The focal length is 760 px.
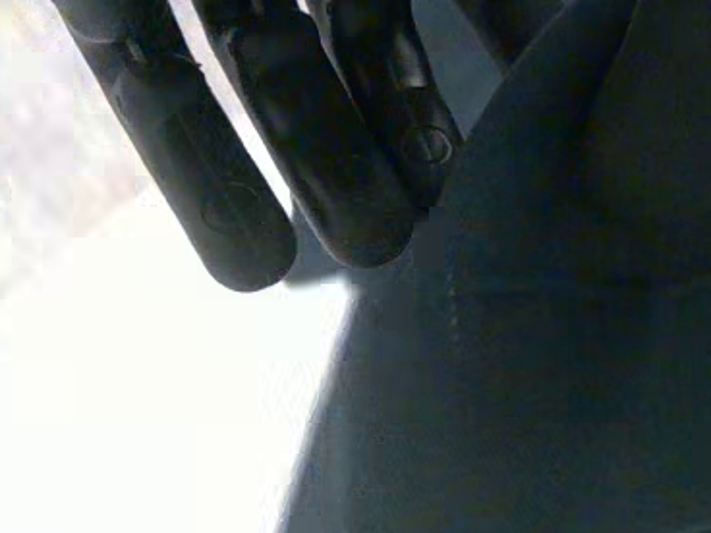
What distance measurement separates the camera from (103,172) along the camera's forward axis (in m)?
0.60

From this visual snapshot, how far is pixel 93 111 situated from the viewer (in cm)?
58.0

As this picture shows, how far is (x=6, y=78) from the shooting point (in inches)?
22.00

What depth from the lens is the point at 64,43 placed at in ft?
1.83

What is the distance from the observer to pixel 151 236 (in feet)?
1.73

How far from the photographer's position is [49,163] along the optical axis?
0.58 meters

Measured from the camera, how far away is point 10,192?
1.922 feet

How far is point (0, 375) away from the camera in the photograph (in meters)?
0.49
